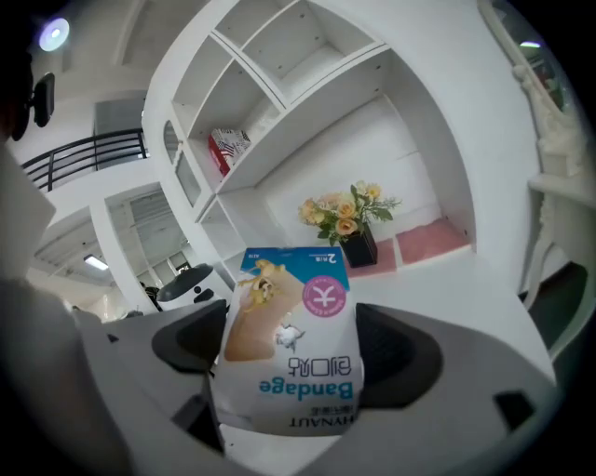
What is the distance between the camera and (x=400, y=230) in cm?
46.5

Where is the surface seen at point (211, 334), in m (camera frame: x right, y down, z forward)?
(-0.044, 0.054, 0.063)

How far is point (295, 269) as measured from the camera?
0.10 metres

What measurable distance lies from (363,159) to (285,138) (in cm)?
28.9

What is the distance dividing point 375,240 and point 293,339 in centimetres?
57.2

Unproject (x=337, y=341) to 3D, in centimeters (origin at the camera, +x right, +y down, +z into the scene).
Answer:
(2.7, 6.0, 6.7)

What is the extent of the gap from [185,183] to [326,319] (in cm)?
86.4

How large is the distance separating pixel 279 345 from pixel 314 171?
0.60 m

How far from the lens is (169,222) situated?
305.6cm

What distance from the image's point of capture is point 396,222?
0.47 metres

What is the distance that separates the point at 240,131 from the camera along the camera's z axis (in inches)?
22.85

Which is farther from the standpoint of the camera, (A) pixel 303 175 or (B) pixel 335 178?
(A) pixel 303 175

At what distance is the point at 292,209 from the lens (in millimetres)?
678

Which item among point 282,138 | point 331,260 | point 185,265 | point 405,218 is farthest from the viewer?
point 185,265

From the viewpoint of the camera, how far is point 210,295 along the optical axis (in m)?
0.94

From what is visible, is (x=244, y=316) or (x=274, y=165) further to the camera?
(x=274, y=165)

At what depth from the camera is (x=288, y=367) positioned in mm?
57
